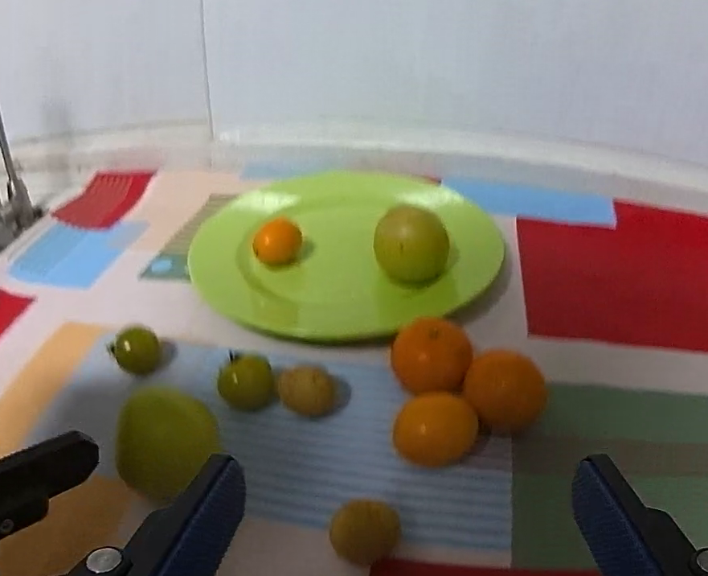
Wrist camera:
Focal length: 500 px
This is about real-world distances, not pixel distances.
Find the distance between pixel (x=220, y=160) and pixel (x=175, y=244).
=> Approx. 0.128 m.
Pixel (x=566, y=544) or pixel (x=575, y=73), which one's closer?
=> Pixel (x=566, y=544).
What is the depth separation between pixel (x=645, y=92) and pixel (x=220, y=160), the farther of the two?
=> Approx. 0.116 m.
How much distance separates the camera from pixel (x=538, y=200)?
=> Approx. 0.407 m.
